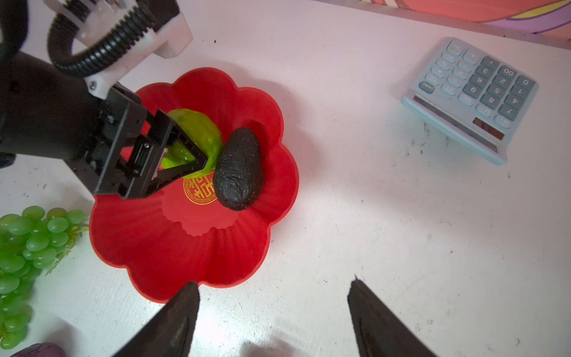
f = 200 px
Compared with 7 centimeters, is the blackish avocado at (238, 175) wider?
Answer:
no
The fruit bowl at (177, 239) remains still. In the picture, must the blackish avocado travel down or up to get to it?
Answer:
down
